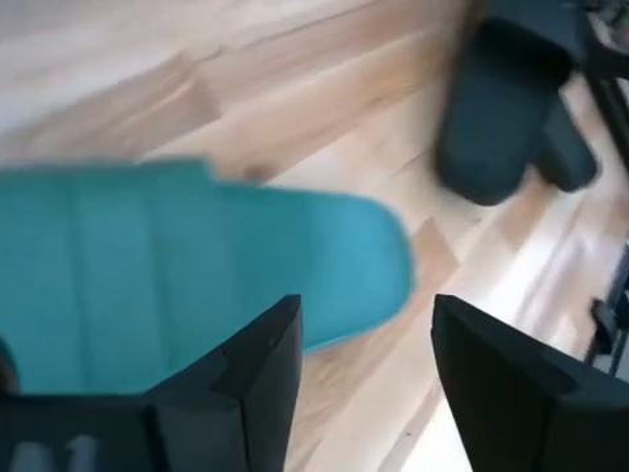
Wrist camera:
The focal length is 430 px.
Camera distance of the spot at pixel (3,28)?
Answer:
18.7cm, roughly.
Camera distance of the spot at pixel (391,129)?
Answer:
32.2cm, roughly.
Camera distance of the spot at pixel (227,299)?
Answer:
14.8cm, roughly.
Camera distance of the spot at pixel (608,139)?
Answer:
60.2cm, roughly.
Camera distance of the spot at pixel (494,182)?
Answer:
32.4cm, roughly.
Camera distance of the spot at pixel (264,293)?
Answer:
20.2cm, roughly.
